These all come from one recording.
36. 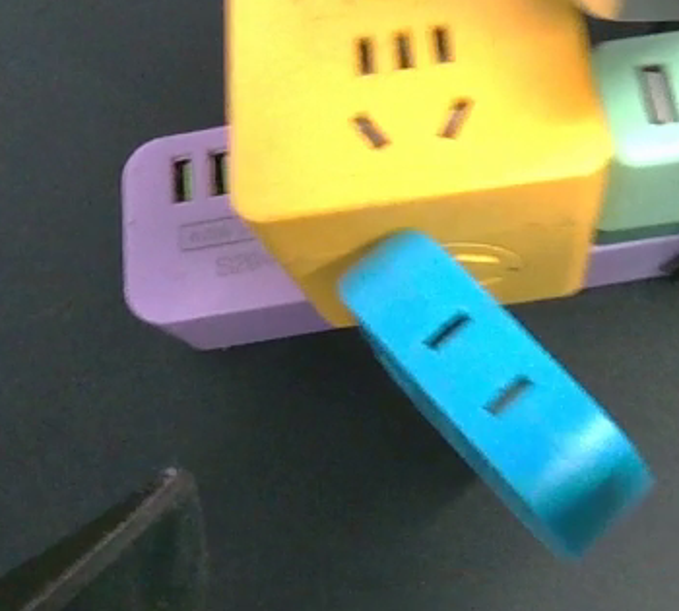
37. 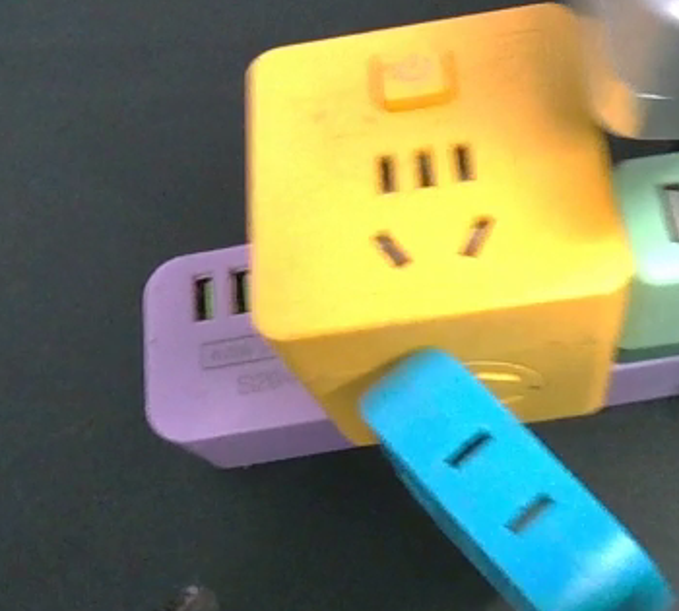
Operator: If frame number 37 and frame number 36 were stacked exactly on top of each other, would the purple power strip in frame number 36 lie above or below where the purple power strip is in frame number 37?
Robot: Above
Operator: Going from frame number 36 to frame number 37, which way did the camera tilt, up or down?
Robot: Up
